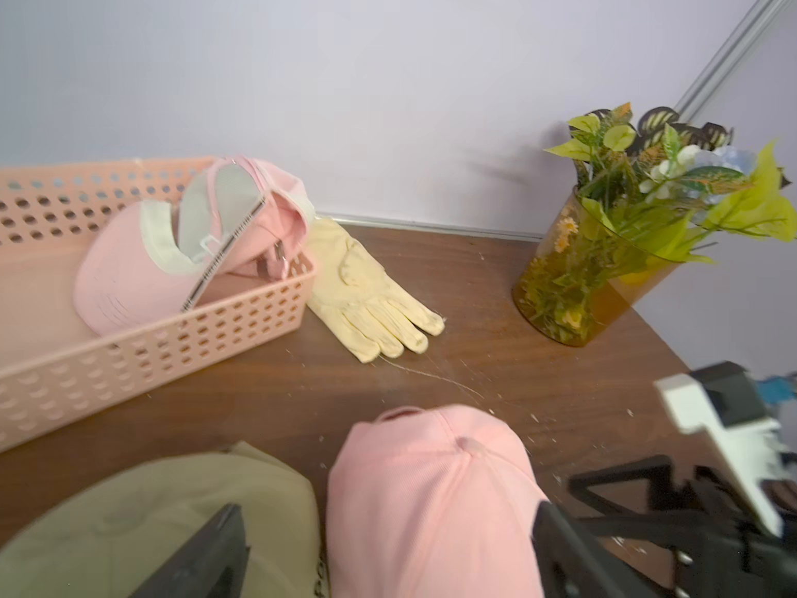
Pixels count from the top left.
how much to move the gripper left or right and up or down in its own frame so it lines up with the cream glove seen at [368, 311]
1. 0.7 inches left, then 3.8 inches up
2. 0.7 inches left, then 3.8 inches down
2. 0.7 inches left, then 3.8 inches down
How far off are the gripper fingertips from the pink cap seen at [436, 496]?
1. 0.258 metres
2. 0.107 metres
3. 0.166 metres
2. 0.107 metres
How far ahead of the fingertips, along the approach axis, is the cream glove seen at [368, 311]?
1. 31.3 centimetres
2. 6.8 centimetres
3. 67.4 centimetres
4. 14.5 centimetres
1. 31.3 centimetres
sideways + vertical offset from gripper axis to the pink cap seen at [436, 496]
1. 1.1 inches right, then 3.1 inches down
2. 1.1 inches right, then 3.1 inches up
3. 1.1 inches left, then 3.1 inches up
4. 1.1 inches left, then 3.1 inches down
1. 1.1 inches right, then 3.1 inches down
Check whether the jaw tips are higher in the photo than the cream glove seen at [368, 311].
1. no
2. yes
1. no
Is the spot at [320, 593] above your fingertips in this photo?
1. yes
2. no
2. no
